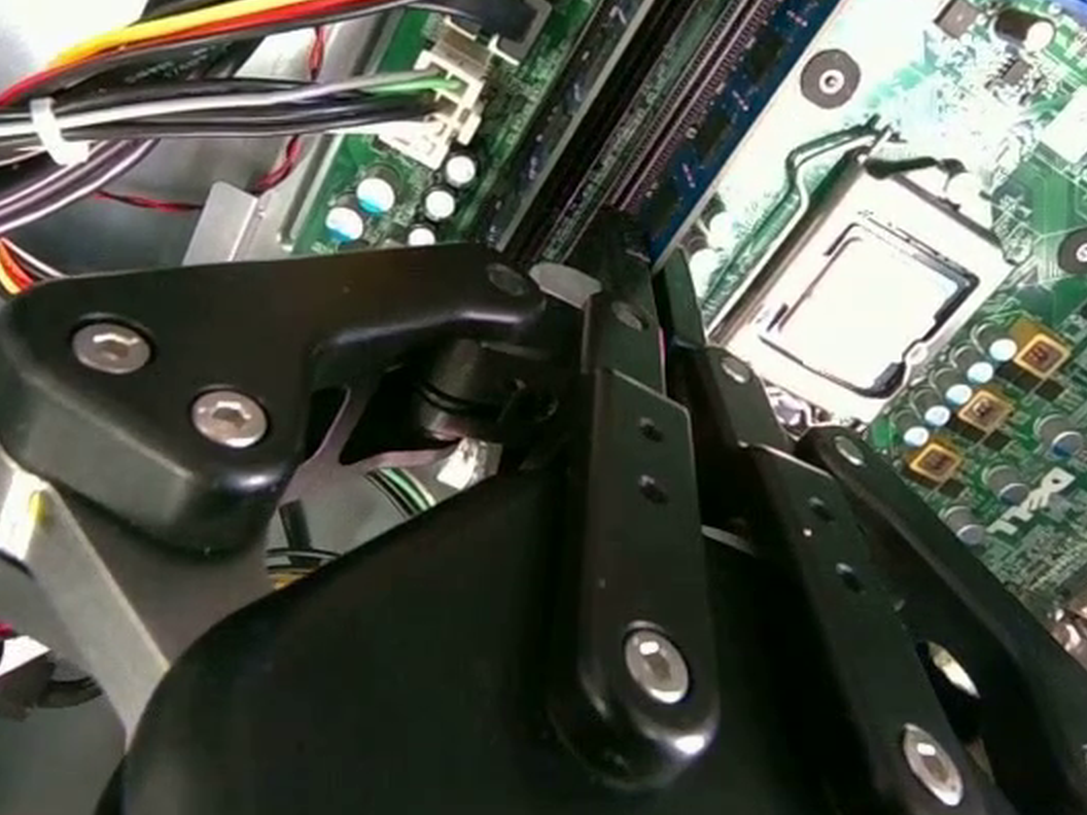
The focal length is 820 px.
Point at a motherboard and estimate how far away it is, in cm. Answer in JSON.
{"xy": [904, 79], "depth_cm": 16.4}
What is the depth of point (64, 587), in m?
0.070
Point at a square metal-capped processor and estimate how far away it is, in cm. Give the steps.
Location: (867, 287)
Edges: (790, 391), (939, 199)
Size in pixels = √((939 - 790)² + (391 - 199)²) = 243 px
Physical size ≈ 5.5 cm
Depth = focal length · physical size / size in pixels = 820 · 5.5 / 243 = 18.6 cm
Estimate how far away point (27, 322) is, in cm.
7.1
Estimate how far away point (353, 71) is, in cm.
16.7
